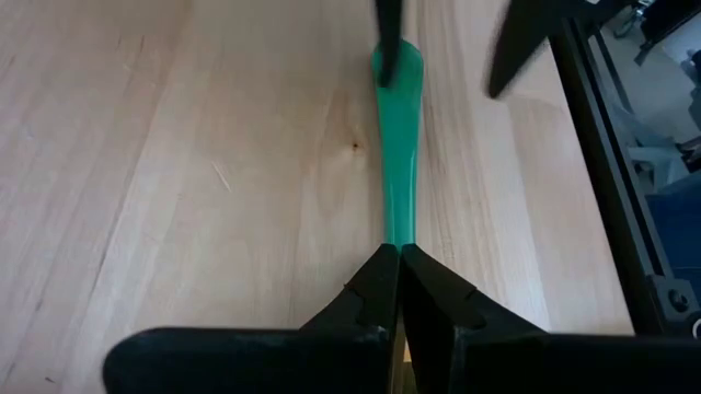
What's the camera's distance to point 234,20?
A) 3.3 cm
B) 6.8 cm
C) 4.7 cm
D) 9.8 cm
D)
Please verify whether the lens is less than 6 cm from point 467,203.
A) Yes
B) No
B)
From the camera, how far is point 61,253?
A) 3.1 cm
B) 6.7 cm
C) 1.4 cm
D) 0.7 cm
B)
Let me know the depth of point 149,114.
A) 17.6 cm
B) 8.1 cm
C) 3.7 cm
B)
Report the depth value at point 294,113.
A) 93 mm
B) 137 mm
A)
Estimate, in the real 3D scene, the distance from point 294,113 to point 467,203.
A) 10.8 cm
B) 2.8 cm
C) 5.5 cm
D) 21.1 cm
C)
